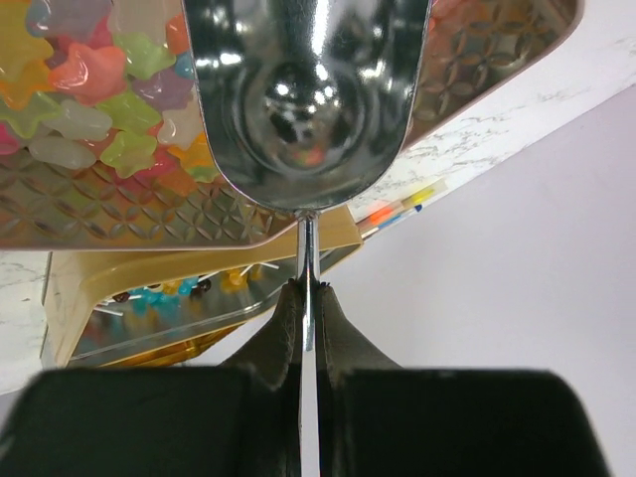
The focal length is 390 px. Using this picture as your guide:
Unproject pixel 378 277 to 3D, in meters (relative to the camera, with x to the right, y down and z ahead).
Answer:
(0.087, 0.054, 0.545)

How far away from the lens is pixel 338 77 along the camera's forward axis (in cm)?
10.5

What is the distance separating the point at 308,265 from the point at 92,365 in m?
0.26

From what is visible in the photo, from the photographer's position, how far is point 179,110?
14.9cm

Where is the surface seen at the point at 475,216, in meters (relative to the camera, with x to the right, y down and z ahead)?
(0.195, -0.029, 0.474)

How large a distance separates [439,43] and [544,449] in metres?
0.16

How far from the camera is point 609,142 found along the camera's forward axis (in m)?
0.40

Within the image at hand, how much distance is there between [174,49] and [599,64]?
335 mm

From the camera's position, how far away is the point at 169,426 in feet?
0.10

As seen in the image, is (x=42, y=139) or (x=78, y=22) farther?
(x=42, y=139)

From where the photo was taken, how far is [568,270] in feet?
1.36

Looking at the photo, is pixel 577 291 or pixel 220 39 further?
pixel 577 291

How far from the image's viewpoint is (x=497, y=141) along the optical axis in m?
0.38

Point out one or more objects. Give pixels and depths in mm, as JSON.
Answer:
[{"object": "tin", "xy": [149, 209], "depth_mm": 170}, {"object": "shiny metal scoop", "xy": [308, 99], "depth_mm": 108}, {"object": "candies", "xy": [89, 89], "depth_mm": 122}]

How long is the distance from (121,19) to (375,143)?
8.0 cm

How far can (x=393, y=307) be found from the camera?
0.53 m

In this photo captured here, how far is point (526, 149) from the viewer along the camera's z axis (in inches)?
17.46

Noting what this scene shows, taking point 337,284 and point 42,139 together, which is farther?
point 337,284
